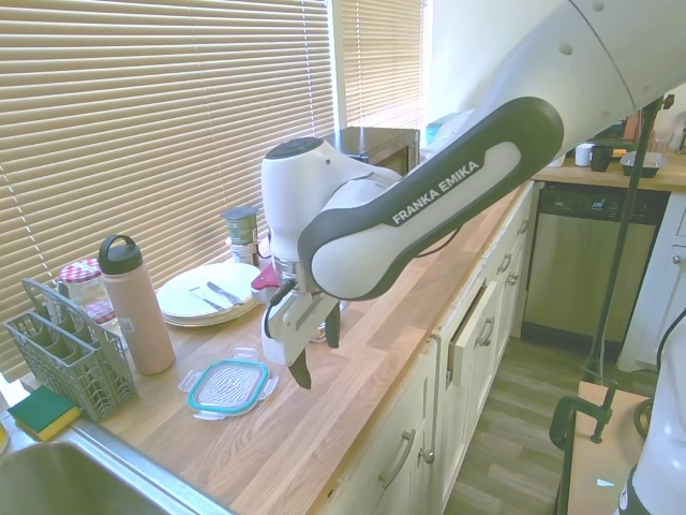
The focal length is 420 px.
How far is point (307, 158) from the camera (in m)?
0.45
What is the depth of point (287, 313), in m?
0.50
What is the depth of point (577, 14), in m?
0.32
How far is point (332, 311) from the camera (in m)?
0.64
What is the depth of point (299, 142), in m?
0.48
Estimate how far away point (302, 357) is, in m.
0.58
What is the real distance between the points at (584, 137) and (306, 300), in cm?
34.6
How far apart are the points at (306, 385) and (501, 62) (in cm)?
47.7
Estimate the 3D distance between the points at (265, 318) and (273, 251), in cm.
8.3
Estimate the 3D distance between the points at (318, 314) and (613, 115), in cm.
39.7
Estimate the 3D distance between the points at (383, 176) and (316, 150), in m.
0.08
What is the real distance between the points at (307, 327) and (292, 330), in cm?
3.9
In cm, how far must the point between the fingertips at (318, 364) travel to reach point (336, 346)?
4.2
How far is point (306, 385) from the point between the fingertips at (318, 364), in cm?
4.8
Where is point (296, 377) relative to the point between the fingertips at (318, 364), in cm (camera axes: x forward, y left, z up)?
-4.6, 3.0, -0.7
